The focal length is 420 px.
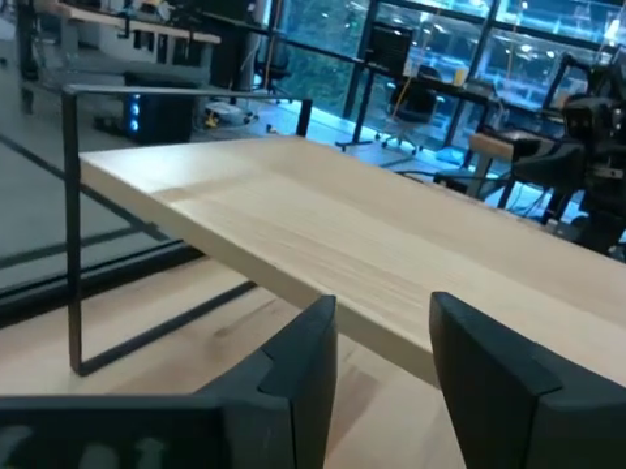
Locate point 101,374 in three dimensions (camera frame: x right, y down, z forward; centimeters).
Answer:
(-13.7, 9.1, 28.3)

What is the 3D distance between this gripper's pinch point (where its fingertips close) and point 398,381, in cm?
25.1

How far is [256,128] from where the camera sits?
4.466 meters

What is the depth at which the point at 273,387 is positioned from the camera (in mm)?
61

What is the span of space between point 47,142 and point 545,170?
10.037ft

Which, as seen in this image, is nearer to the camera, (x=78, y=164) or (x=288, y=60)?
(x=78, y=164)

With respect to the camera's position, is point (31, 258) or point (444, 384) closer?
point (444, 384)

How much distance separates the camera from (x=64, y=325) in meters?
0.315

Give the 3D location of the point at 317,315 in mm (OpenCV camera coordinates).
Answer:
(1, 17, 90)

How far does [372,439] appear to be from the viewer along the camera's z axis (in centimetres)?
27.8

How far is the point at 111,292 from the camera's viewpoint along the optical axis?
360mm

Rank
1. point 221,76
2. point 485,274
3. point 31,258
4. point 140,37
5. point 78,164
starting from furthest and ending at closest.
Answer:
point 221,76, point 140,37, point 31,258, point 78,164, point 485,274

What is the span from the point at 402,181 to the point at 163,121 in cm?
340.9

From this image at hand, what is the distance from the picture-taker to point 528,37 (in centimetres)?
373.5

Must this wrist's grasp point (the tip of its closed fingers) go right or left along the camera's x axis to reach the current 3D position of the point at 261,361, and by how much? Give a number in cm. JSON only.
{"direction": "left", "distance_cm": 2.6}

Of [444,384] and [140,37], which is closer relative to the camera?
[444,384]

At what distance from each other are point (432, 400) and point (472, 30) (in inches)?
172.99

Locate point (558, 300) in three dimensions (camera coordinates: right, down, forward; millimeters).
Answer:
(114, 31, 187)

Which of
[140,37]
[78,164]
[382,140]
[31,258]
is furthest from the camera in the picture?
[382,140]

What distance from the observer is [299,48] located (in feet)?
15.953

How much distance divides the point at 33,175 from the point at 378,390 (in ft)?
8.565

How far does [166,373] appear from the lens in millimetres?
294

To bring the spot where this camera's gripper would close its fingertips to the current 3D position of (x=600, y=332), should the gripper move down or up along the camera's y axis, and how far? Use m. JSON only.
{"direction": "down", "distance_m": 0.021}

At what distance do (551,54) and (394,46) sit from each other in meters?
1.418

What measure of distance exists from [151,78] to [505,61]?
311.7 cm

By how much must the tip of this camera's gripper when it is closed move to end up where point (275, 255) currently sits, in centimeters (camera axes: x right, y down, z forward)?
(-3.3, -1.2, 6.4)

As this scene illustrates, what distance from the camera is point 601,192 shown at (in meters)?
0.508
